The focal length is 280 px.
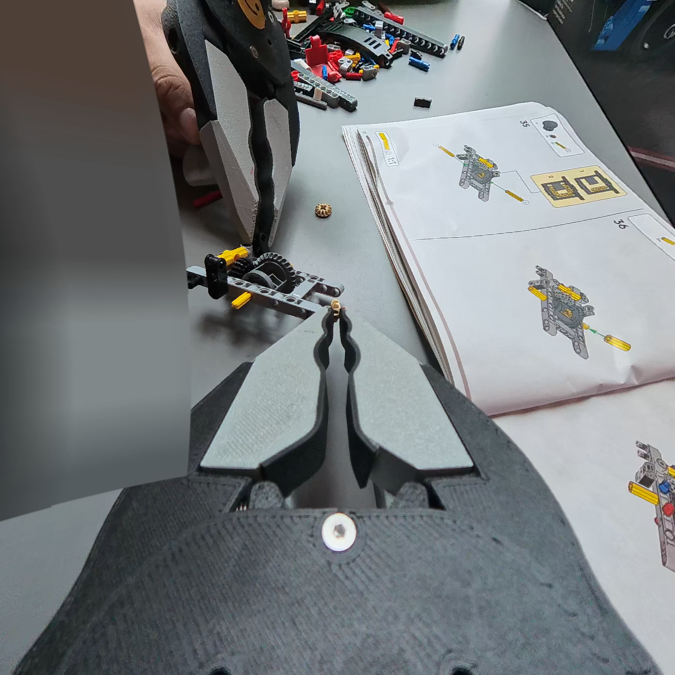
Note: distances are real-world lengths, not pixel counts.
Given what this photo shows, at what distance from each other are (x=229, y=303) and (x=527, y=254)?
0.205m

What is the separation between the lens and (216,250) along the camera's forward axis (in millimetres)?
205

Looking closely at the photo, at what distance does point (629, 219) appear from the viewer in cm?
20.5

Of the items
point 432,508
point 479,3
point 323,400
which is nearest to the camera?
point 432,508

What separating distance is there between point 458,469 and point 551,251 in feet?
0.656

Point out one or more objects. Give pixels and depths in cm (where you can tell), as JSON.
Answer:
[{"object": "open instruction booklet", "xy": [511, 274], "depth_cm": 18.6}, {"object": "small tan gear", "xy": [335, 306]}, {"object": "assembly", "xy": [263, 281], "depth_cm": 16.3}]

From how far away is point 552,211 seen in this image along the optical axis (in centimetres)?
21.3

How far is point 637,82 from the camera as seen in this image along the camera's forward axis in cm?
23.9

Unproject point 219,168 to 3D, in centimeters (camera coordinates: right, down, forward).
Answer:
(-6.9, -9.8, 16.4)

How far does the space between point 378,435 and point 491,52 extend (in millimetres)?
447

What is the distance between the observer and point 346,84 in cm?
28.9

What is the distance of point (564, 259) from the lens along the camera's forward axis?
192 mm

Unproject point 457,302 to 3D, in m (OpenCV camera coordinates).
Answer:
(0.072, -0.021, 0.169)

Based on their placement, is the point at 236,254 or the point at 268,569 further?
the point at 236,254

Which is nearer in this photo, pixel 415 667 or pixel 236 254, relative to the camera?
pixel 415 667

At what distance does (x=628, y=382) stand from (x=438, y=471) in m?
0.162

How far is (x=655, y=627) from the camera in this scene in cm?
11.8

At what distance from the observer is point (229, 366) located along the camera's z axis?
17.0 cm
